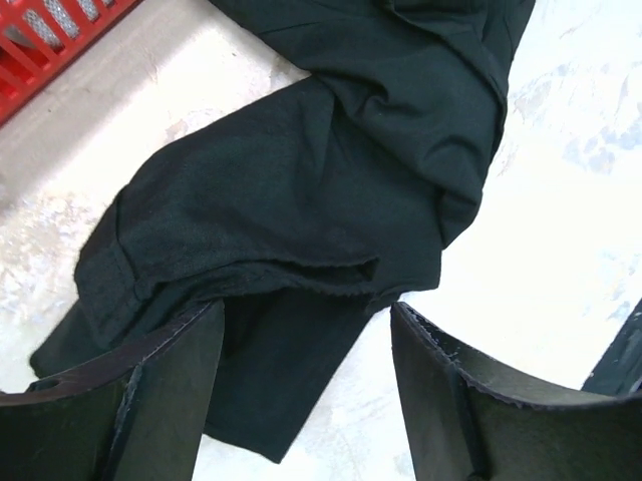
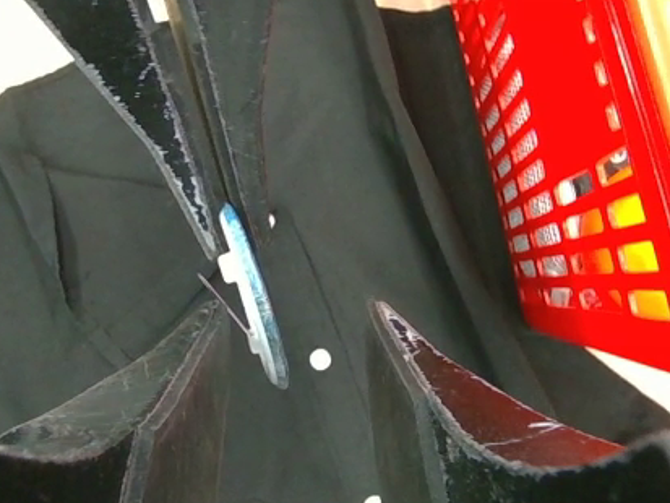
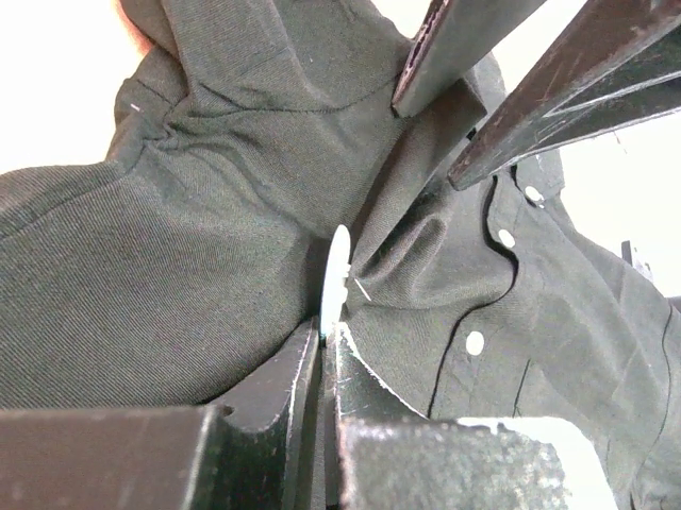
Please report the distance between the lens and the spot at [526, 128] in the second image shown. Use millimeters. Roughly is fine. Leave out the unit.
303
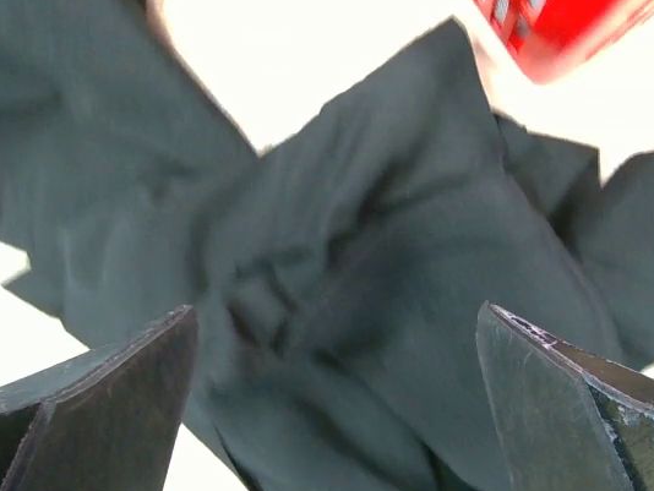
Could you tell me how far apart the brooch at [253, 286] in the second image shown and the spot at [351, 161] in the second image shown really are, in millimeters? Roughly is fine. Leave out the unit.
270
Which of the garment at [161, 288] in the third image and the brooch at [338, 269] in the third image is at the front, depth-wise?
garment
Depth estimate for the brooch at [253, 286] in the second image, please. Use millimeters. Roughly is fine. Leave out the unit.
133
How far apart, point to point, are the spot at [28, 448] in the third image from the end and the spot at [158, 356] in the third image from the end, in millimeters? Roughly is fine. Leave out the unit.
40
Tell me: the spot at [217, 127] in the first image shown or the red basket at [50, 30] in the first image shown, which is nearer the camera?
spot at [217, 127] in the first image shown
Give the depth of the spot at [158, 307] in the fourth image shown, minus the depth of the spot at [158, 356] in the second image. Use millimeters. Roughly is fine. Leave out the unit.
143
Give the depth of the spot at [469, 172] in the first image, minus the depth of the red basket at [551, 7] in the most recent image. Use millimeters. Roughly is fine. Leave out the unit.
72
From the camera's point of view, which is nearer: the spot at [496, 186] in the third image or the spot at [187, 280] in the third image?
spot at [187, 280] in the third image
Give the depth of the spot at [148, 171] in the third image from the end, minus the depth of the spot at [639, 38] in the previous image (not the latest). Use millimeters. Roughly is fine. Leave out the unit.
296
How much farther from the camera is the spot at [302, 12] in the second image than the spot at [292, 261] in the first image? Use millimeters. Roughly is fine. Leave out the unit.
235
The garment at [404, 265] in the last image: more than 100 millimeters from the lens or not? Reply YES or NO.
YES
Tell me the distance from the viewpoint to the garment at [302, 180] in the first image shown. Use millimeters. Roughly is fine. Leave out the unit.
227
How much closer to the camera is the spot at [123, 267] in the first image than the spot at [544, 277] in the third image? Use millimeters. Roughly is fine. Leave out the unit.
78
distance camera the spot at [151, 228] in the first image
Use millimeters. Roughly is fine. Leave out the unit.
158
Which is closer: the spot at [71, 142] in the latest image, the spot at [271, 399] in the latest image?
spot at [271, 399] in the latest image
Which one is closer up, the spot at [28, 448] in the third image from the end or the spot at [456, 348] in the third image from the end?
spot at [28, 448] in the third image from the end
